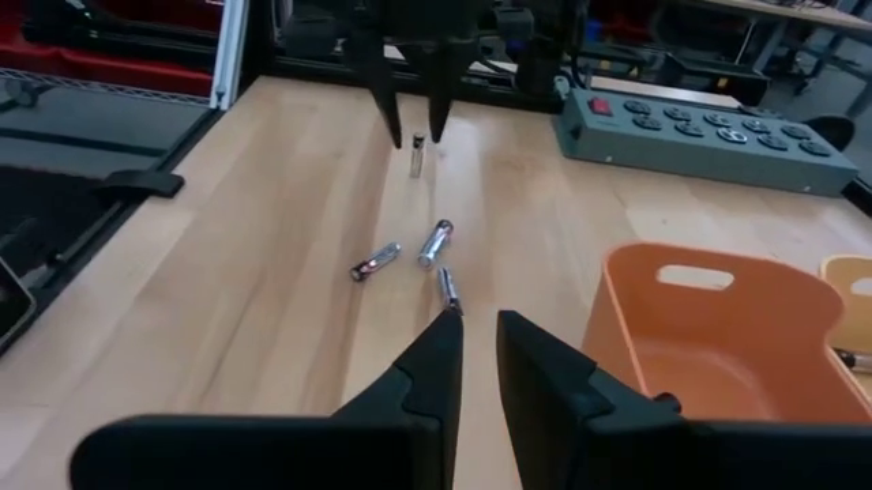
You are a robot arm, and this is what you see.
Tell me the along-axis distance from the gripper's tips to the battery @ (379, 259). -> 20.5 cm
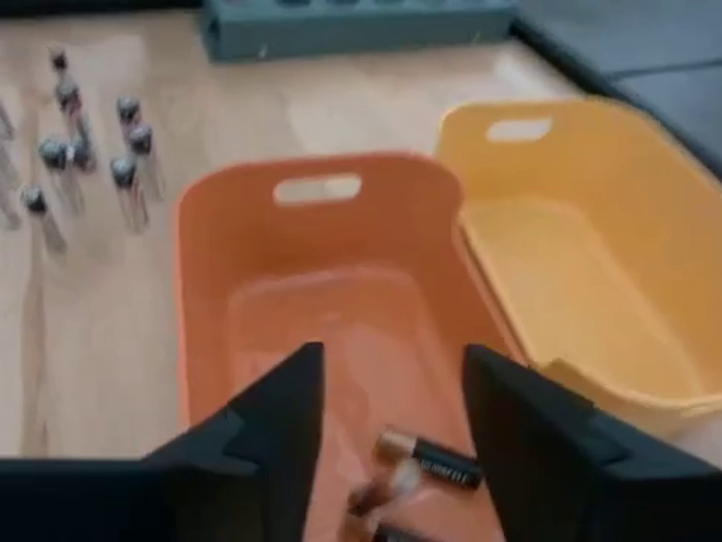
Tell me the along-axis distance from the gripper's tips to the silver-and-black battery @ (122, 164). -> 18.2 cm
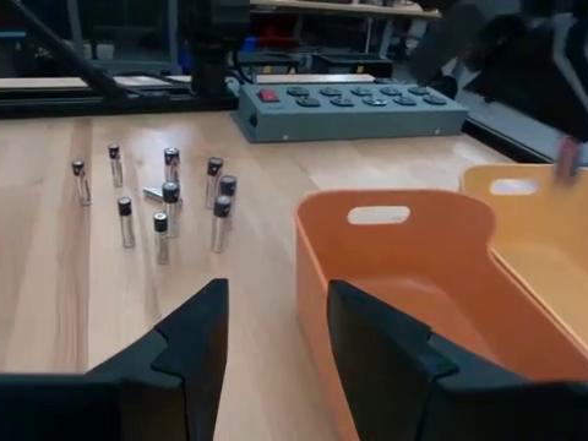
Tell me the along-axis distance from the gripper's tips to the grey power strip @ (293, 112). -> 42.4 cm
